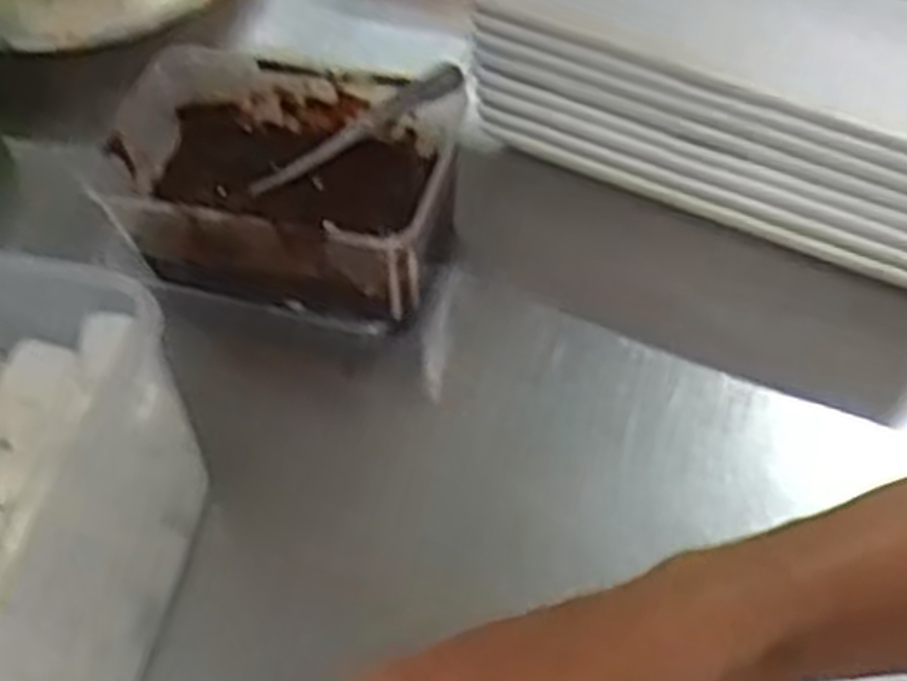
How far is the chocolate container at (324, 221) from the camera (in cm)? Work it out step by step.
Edge pixels: (104, 145), (452, 222)
Actual span ≈ 18.4 cm
Apparent span = √((452 − 104)² + (222 − 145)²) = 356 px
Focal length ≈ 1190 px
Depth = focal length × actual span / apparent span = 1190 × 18.4 / 356 = 61.5 cm
